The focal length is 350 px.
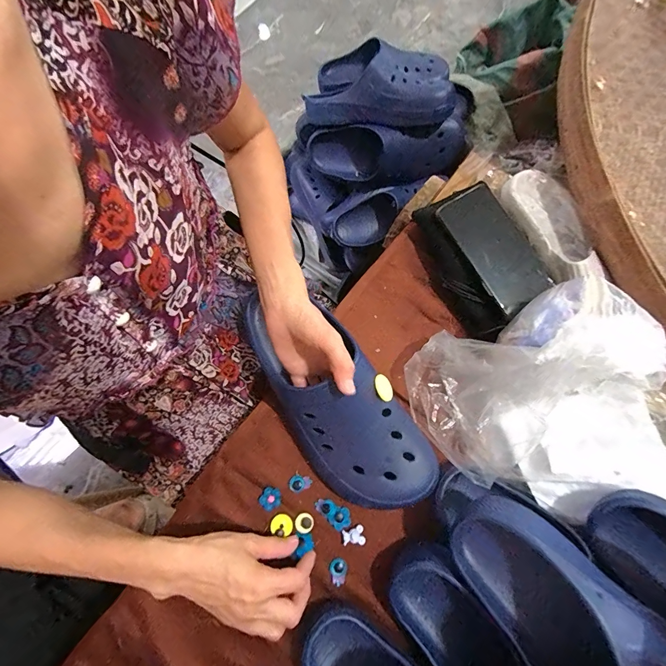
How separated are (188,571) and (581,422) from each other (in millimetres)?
462

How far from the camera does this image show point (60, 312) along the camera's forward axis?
237 mm

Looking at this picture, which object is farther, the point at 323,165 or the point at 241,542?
the point at 323,165

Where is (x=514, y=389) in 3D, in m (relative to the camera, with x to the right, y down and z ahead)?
(0.191, 0.060, 0.370)

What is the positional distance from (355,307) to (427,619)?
1.188 feet

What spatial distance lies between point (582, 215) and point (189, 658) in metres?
0.69

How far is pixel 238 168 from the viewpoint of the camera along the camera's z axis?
0.39m

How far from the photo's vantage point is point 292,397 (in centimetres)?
37.6

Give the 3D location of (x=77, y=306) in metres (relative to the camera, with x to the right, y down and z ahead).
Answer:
(-0.176, -0.018, 0.243)

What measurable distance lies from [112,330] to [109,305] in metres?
0.03

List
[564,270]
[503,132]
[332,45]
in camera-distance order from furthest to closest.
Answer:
[332,45], [503,132], [564,270]

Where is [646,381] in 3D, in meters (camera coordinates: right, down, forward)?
(0.302, 0.047, 0.338)

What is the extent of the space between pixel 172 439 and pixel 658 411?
1.990 ft

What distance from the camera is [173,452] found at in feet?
1.58

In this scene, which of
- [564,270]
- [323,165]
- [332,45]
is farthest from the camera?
[332,45]

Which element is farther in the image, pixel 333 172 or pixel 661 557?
pixel 333 172

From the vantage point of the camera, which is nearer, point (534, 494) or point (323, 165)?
point (534, 494)

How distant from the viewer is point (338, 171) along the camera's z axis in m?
0.76

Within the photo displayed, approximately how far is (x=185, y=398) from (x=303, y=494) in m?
0.20

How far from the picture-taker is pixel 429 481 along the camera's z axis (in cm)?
38.7

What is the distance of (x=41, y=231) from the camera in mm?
184

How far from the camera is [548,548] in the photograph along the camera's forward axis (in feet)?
0.97

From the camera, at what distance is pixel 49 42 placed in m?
0.17
